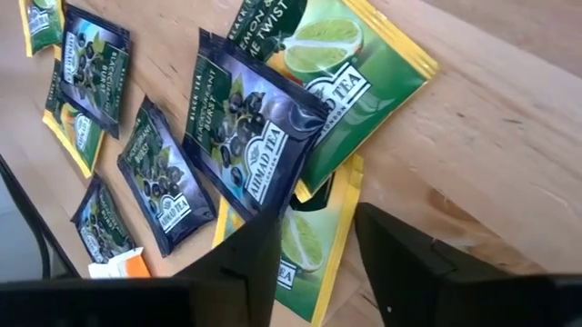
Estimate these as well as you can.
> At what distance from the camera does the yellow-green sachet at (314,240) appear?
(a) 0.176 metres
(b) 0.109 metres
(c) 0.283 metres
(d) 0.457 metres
b
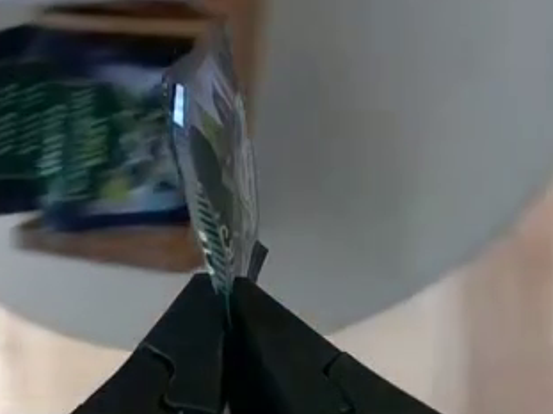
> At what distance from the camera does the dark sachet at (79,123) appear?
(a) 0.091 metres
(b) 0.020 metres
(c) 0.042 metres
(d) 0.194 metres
d
